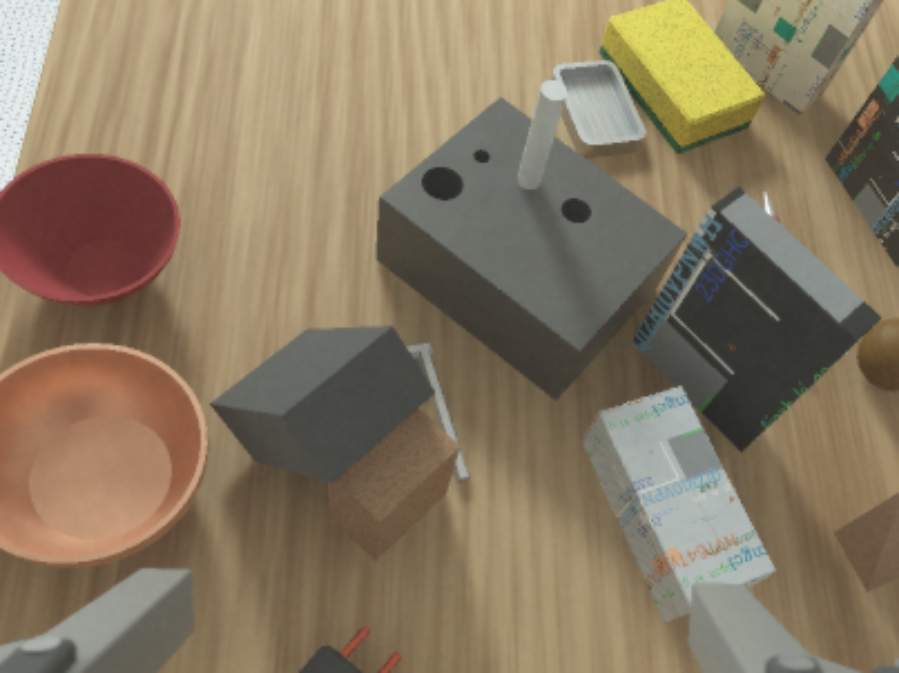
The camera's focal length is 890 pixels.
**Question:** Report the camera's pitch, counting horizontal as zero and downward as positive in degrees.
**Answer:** 59

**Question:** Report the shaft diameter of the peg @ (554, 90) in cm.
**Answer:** 1.3

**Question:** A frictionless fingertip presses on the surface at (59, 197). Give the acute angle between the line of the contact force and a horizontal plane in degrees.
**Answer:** 32

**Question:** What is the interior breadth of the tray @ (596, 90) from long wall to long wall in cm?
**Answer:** 3.8

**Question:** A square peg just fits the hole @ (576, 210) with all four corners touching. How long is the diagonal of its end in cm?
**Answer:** 1.7

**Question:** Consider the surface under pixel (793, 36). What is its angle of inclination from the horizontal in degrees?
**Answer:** 90

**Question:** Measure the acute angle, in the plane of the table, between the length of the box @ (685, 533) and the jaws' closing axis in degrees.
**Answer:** 67

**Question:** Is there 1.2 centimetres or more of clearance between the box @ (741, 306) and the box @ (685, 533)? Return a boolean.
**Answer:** true

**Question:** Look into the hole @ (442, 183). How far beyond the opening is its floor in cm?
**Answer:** 2.2

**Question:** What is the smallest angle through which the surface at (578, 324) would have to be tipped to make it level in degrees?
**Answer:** 0

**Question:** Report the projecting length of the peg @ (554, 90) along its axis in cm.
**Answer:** 6.5

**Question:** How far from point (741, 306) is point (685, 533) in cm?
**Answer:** 11.2

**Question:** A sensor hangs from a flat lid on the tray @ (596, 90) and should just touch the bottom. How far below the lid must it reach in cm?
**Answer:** 0.8

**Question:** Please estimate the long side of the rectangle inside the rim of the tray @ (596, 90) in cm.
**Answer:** 6.1

